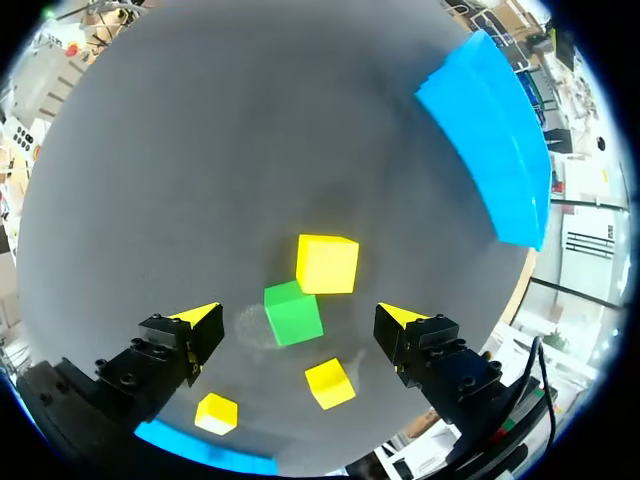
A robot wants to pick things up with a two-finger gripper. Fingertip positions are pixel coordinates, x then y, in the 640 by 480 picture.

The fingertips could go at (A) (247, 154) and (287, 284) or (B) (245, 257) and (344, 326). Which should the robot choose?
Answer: B

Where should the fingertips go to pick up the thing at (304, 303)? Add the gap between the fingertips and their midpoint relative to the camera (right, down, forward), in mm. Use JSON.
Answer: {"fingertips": [[273, 335], [343, 226]], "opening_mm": 88, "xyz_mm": [0, 33, 133]}

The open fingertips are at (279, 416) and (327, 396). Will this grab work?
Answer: No

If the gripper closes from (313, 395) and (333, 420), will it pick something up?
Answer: No

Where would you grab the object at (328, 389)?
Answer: [[300, 390], [357, 366]]

